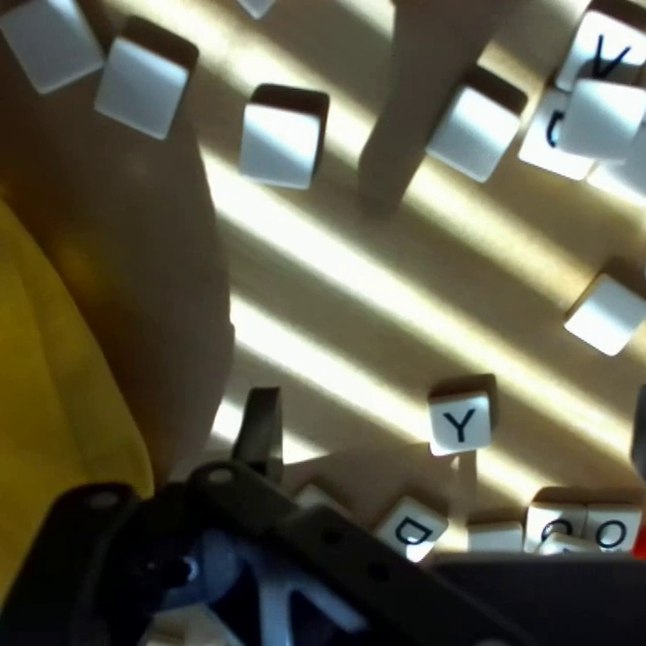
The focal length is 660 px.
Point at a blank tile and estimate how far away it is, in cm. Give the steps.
Position in the image: (609, 312)
Edges: (588, 343), (627, 289)
Apparent size = √((627 − 588)² + (343 − 289)²) = 67 px
Physical size ≈ 1.9 cm
Distance = focal length × physical size / apparent size = 660 × 1.9 / 67 = 18.7 cm
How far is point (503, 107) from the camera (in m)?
0.166
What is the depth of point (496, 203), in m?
0.179
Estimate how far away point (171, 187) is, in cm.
17.5
